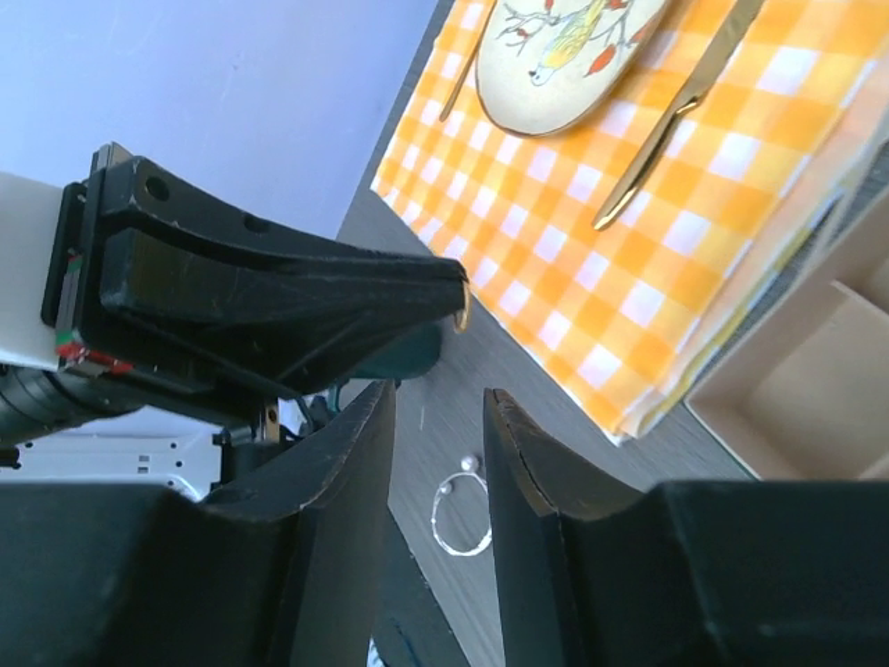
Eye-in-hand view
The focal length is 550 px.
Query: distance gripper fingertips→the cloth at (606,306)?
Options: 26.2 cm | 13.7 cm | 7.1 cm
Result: 26.2 cm
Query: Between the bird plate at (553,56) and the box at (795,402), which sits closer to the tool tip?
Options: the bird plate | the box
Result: the box
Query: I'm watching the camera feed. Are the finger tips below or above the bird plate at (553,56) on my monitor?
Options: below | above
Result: below
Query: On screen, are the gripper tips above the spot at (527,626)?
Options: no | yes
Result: yes
